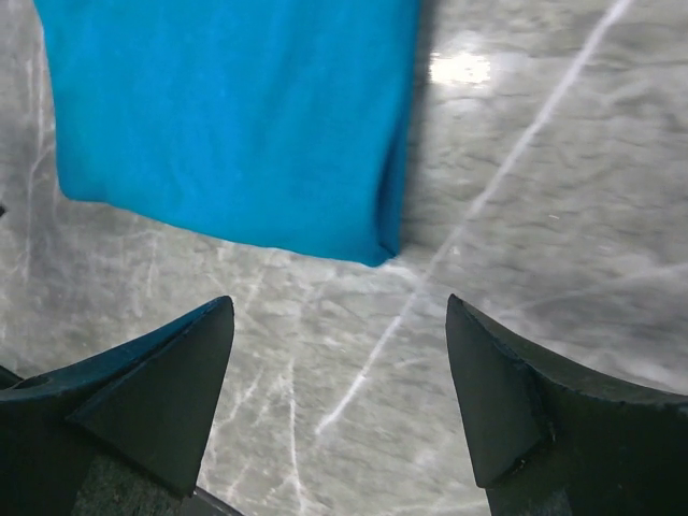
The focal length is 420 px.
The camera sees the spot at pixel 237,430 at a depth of 28.6 cm.
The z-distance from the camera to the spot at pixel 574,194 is 15.9 cm.
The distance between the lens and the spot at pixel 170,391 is 9.8 cm.
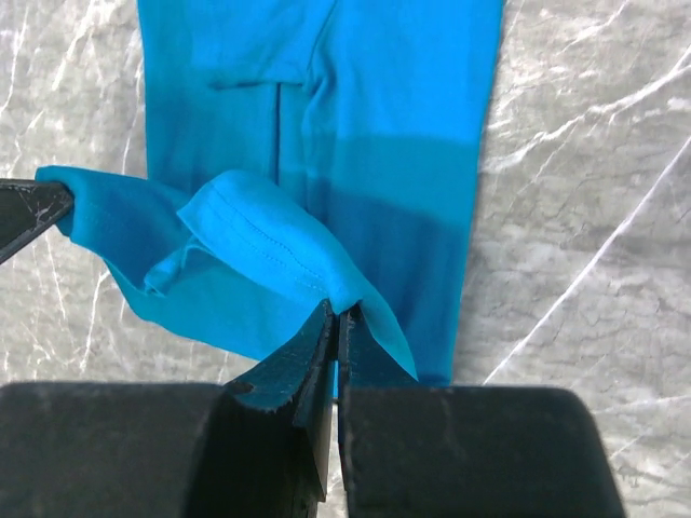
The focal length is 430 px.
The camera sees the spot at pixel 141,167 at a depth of 30.2 cm.
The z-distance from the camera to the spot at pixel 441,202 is 22.0 cm.
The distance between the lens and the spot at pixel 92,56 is 29.3 cm.
